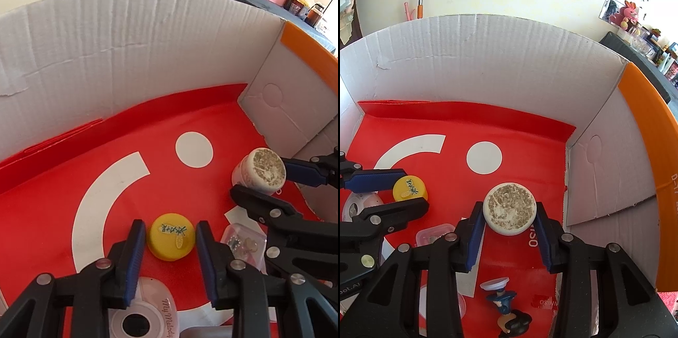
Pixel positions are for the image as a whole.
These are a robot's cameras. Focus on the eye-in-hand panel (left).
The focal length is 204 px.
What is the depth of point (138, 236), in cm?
10.0
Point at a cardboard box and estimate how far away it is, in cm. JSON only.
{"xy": [90, 54], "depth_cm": 8.5}
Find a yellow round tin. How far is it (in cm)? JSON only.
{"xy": [171, 237], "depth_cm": 11.7}
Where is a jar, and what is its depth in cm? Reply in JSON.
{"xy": [261, 170], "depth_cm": 13.3}
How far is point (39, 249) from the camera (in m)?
0.105
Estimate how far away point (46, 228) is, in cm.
11.2
